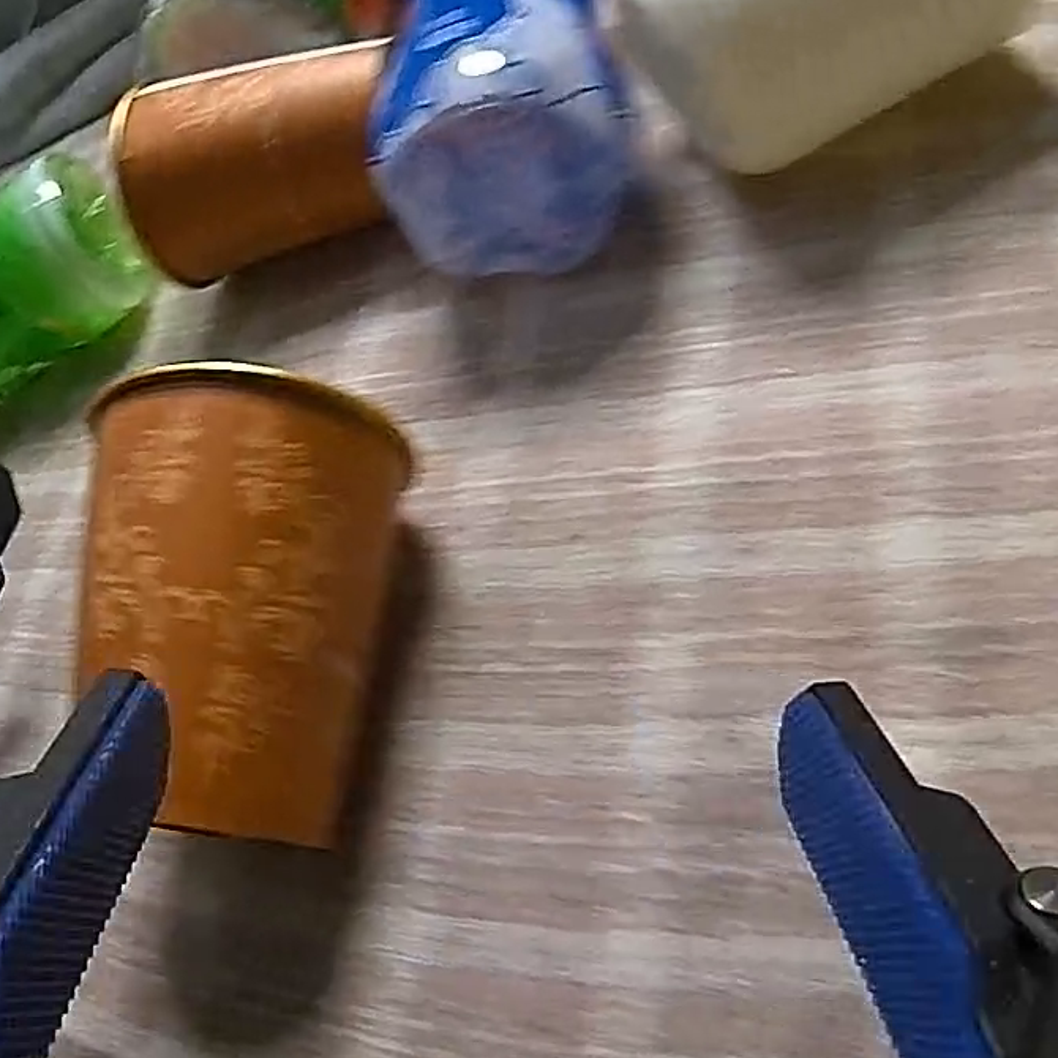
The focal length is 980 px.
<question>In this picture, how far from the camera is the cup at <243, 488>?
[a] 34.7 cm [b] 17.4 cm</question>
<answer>b</answer>
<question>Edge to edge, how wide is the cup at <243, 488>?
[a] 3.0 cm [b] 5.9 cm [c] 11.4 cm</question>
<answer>b</answer>
